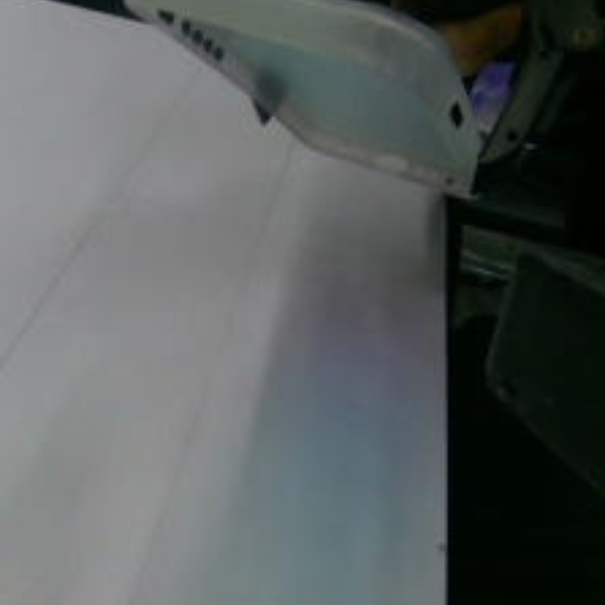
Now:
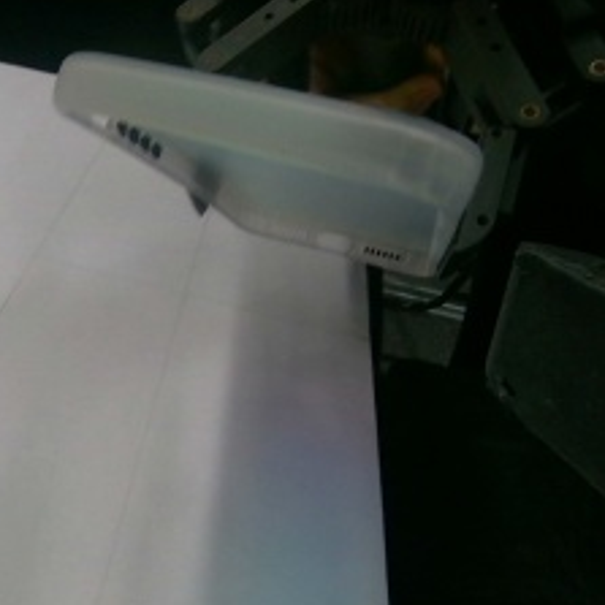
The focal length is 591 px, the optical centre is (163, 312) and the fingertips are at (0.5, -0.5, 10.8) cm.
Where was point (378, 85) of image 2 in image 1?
[464, 12]
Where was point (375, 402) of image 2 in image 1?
[447, 356]
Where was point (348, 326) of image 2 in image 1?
[424, 269]
